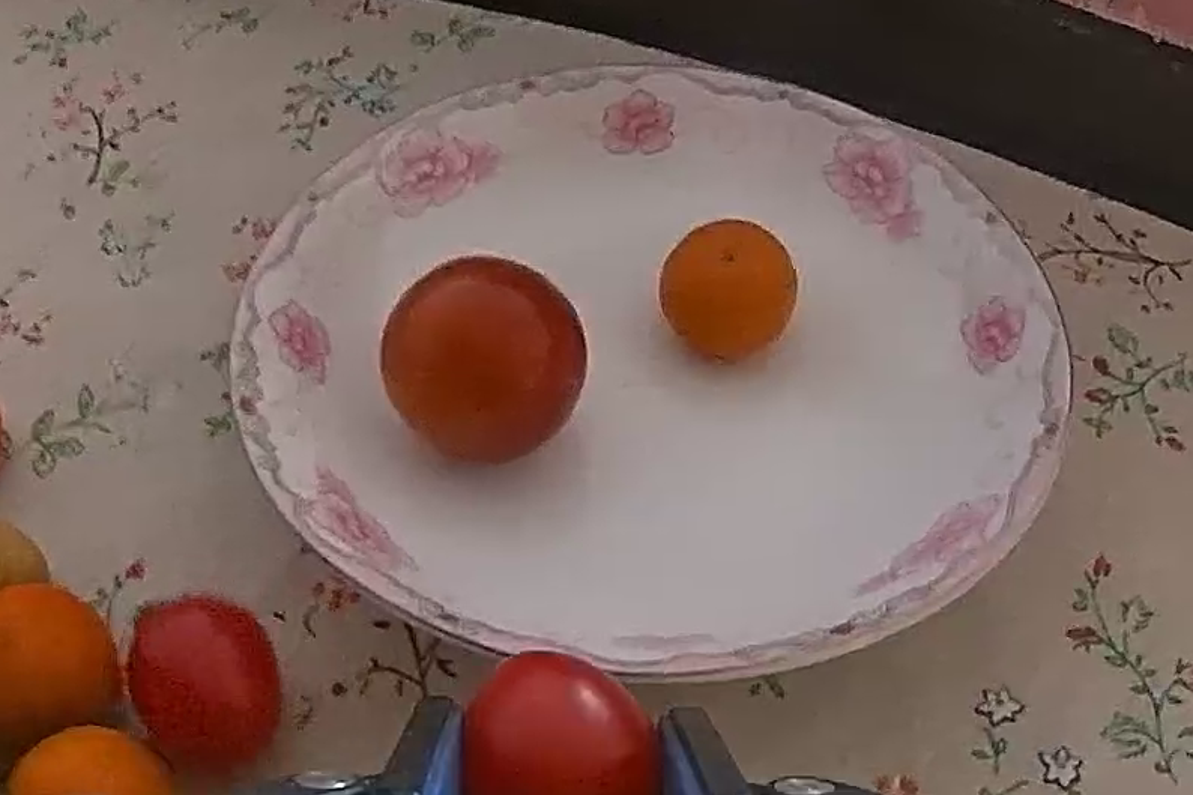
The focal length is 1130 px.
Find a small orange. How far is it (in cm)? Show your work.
Position in the image: (729, 289)
Opposite edges: (679, 340), (780, 239)
Size in pixels = sqrt((780 - 679)**2 + (340 - 239)**2) = 143 px
Physical size ~ 3.3 cm
Depth = focal length * physical size / size in pixels = 1130 * 3.3 / 143 = 26.1 cm
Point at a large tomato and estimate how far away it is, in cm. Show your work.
Position in the image: (486, 356)
Opposite edges: (417, 279), (550, 438)
Size in pixels = sqrt((550 - 417)**2 + (438 - 279)**2) = 207 px
Physical size ~ 4.3 cm
Depth = focal length * physical size / size in pixels = 1130 * 4.3 / 207 = 23.5 cm
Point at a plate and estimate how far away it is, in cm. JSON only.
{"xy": [1004, 534], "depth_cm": 19.7}
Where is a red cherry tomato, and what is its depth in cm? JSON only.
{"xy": [561, 755], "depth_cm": 13.4}
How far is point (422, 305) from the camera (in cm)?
22.9
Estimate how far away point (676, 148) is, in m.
0.297
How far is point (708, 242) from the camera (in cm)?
25.2
